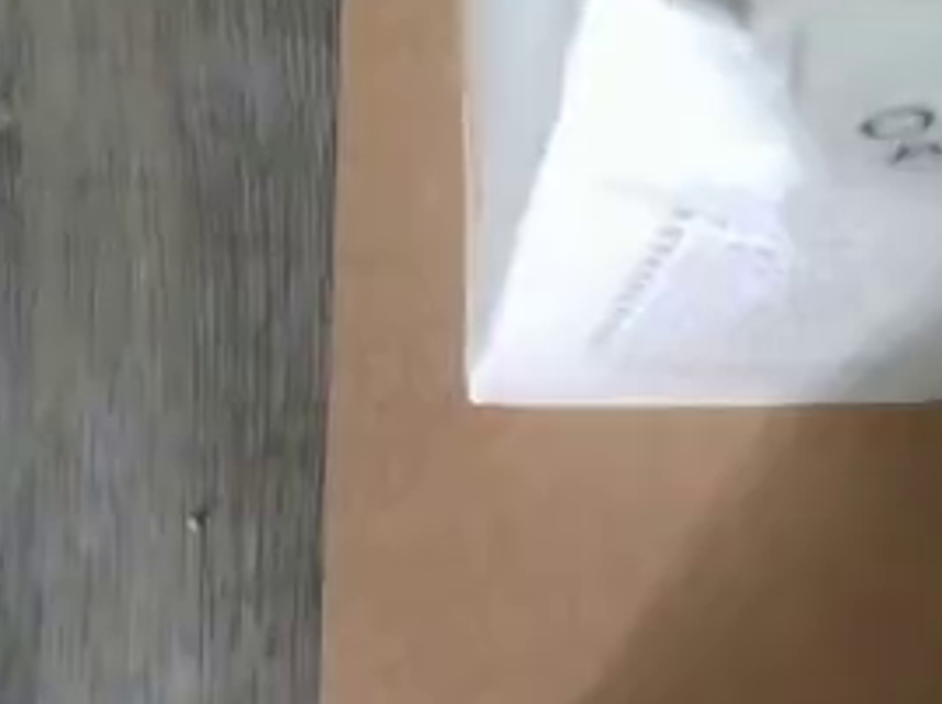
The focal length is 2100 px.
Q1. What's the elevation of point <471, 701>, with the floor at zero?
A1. 2.8 inches

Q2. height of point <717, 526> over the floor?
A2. 2.9 inches

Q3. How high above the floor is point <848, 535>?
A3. 2.9 inches

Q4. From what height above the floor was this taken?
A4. 14.2 inches

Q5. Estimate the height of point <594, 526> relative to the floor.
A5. 2.9 inches

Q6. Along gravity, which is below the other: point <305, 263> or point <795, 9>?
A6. Point <305, 263>

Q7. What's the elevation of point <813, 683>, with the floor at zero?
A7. 2.9 inches

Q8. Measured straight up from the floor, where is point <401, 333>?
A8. 2.8 inches

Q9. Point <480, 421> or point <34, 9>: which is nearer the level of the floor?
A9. Point <34, 9>

